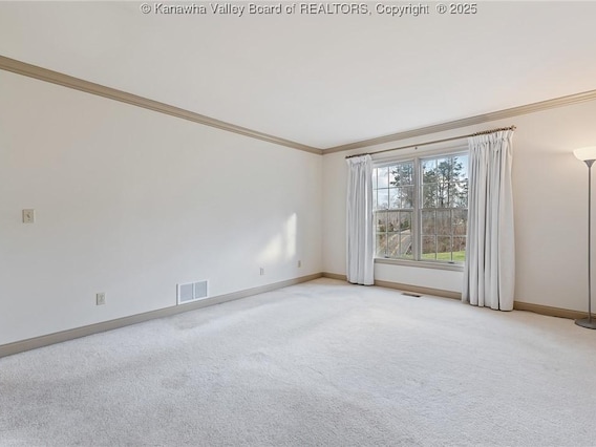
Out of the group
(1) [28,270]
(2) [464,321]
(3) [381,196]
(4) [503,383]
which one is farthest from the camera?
(3) [381,196]

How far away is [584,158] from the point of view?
124 inches

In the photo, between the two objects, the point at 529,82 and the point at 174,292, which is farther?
the point at 174,292

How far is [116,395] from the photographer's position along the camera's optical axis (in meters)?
2.09

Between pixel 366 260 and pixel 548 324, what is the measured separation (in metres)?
2.59

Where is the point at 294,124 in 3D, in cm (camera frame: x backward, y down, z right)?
(-445, -142, -5)

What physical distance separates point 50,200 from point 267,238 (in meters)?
2.77

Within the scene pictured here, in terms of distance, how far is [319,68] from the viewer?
282 cm

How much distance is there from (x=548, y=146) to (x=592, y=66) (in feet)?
3.49

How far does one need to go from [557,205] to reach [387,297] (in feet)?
7.85

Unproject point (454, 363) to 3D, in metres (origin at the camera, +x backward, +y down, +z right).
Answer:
(-2.46, 1.13, 1.26)

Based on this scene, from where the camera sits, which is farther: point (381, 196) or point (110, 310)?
point (381, 196)

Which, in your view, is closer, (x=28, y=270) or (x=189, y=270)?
(x=28, y=270)

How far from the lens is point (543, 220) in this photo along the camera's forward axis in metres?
3.67

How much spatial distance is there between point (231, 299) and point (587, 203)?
14.9 feet

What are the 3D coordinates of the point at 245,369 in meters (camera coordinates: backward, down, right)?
(-2.41, 1.13, -0.41)

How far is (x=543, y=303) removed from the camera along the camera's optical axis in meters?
3.68

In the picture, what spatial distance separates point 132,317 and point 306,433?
2.58m

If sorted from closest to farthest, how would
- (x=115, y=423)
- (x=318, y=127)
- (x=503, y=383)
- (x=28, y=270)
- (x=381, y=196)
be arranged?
(x=115, y=423)
(x=503, y=383)
(x=28, y=270)
(x=318, y=127)
(x=381, y=196)

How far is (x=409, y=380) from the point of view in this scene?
2.21 m

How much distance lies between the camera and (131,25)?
226 centimetres

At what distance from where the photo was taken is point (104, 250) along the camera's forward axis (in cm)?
326

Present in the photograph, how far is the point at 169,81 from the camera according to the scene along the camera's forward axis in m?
3.12
